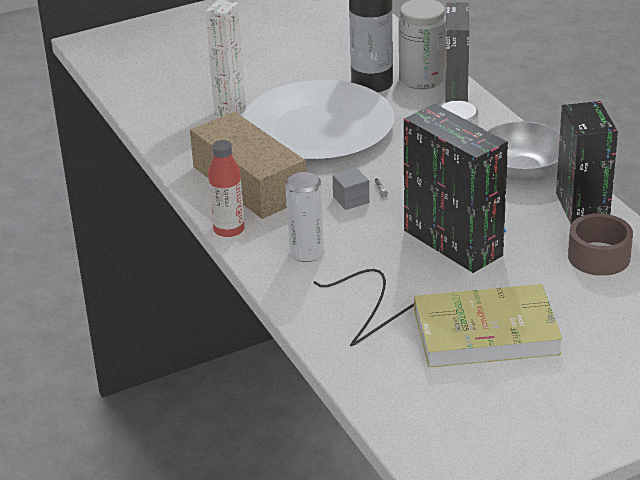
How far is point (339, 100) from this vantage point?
2.693 meters

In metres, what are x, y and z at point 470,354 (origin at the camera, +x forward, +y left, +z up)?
(2.105, -0.208, -0.158)

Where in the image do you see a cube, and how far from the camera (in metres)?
(351, 188), 2.410 metres

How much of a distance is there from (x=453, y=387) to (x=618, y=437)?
0.763 ft

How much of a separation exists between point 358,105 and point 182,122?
30.9 cm

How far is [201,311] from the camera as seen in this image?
3.466 m

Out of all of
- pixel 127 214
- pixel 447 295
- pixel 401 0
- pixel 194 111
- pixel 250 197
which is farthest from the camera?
pixel 401 0

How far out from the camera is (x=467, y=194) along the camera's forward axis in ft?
7.258

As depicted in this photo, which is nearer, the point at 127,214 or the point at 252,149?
the point at 252,149

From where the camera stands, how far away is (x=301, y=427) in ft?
11.020

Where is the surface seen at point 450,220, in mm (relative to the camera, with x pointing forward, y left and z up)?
(2270, -194, 29)

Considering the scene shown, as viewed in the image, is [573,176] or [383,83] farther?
[383,83]

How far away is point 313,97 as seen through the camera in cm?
270.3

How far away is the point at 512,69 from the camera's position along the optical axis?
4.620m

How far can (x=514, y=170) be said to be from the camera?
2434mm

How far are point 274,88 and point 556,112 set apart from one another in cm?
186.7

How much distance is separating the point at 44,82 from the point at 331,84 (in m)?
2.132

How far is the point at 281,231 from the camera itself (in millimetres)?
2387
